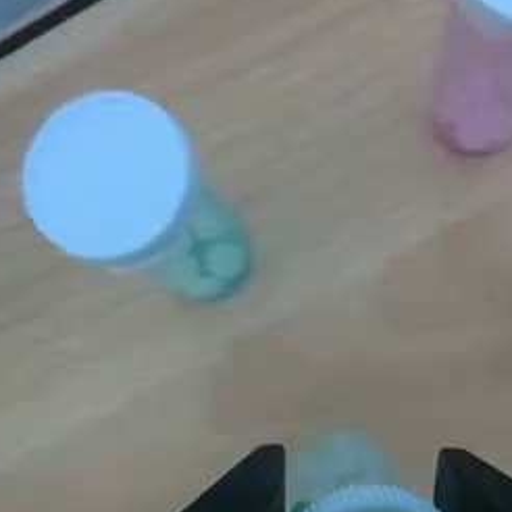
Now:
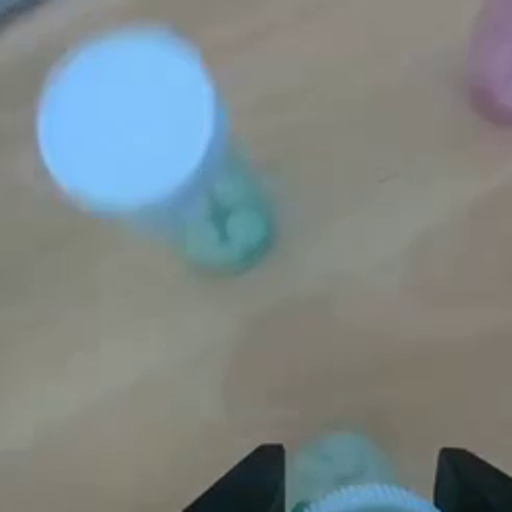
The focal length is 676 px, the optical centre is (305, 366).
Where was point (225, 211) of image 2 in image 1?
[205, 245]
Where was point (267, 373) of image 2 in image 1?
[246, 398]
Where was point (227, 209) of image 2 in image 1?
[207, 243]
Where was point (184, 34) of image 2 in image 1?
[161, 75]
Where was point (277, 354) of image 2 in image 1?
[256, 380]
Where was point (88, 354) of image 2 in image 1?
[74, 383]
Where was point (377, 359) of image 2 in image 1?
[351, 383]
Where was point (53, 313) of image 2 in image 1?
[39, 343]
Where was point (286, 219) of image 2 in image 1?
[262, 251]
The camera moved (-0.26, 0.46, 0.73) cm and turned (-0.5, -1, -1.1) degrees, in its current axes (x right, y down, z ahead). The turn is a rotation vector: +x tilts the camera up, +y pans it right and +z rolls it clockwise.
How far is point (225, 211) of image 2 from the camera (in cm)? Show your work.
Match in image 1: (205, 245)
Lens distortion: small
Without the rotation = (205, 245) rotated by (0.5, 1, 1.1) degrees = (219, 237)
Disparity in y = 237 - 211 = 26 px
Pixels from centre = 237 - 366 = -129 px
Depth = (focal length * move down - pixels from centre * move ahead) / disparity = (676 * 0.46 - (-129) * 0.73) / 26 = (310.96 - (-94.17)) / 26 = 405.13 / 26 = 15.6 cm
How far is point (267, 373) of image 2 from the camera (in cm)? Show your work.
Match in image 1: (246, 398)
Lens distortion: small
Without the rotation = (246, 398) rotated by (0.5, 1, 1.1) degrees = (257, 391)
Disparity in y = 391 - 373 = 18 px
Pixels from centre = 391 - 366 = 25 px
Depth = (focal length * move down - pixels from centre * move ahead) / disparity = (676 * 0.46 - 25 * 0.73) / 18 = (310.96 - 18.25) / 18 = 292.71 / 18 = 16.3 cm
